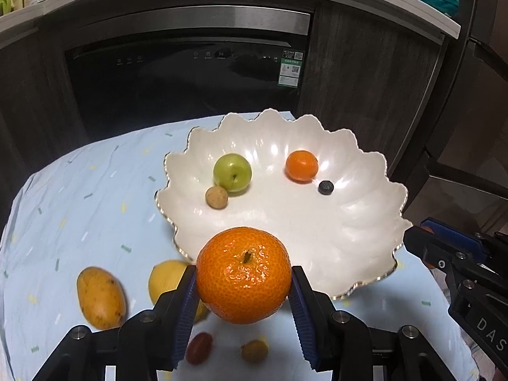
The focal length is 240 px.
Which would take fewer copies to span the length of a table: the small orange mandarin located at [301, 166] or the small yellow-orange round fruit located at [254, 351]?
[A] the small orange mandarin [B] the small yellow-orange round fruit
=> A
Does the yellow-orange mango sit sideways between the large orange tangerine located at [244, 275] and the image's right edge?
[A] no [B] yes
=> A
With equal real widths, which would appear narrower in the image: the small orange mandarin located at [301, 166] or the yellow-orange mango?
[A] the small orange mandarin [B] the yellow-orange mango
=> A
If the arm slides the large orange tangerine located at [244, 275] to the right in the image, does that move it toward or away from the yellow-orange mango?
[A] away from [B] toward
=> A
A person stands across from the camera looking straight at it. To that person, is the yellow lemon on the left or right side of the dark blueberry?
[A] left [B] right
=> B
To make space for a caption beside the small yellow-orange round fruit located at [254, 351], away from the yellow lemon, should the image be padded on the right or left edge?
[A] left [B] right
=> B
